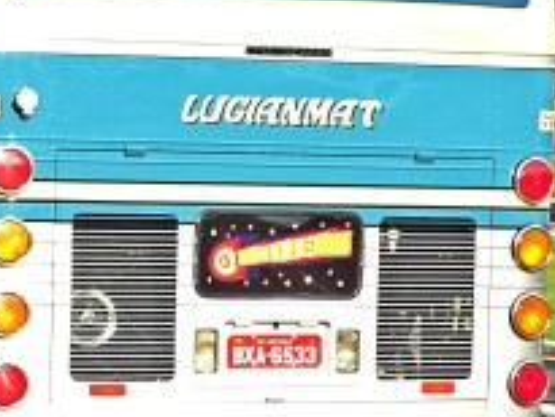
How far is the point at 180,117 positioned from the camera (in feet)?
40.0

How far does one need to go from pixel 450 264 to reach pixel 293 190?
803 mm

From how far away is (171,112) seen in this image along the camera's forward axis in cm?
1217

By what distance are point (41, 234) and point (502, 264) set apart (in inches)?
84.3

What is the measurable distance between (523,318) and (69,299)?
6.91 ft

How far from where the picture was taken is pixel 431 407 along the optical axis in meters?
12.6

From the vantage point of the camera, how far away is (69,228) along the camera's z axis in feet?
39.1

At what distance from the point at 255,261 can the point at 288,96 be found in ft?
2.35

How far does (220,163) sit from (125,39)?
0.66 meters

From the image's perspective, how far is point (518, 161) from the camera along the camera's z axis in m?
12.9

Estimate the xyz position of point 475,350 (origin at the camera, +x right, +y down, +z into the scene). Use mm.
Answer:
(839, 605, 12725)

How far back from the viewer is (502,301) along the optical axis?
12.8 metres

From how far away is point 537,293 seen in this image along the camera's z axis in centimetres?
1291

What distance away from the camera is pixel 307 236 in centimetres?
1239

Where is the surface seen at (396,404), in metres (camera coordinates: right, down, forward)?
(0.50, 0.82, 12.50)

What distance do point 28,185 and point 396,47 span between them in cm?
180

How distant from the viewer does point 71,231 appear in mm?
11943

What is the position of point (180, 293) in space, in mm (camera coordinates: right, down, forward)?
(-399, 350, 12126)
